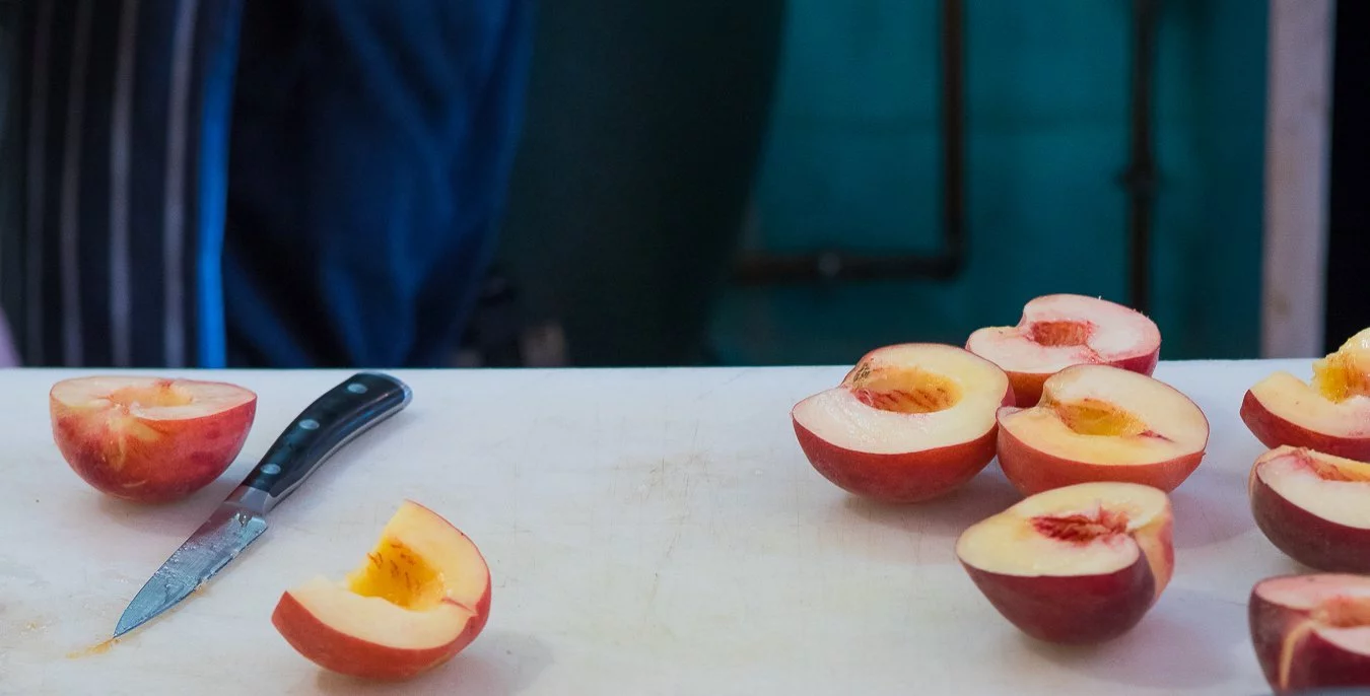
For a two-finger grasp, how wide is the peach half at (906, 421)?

73 mm

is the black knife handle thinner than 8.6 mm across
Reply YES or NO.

NO

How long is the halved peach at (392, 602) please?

60 mm

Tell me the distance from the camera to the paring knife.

677 mm

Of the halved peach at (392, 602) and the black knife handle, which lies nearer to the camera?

the halved peach

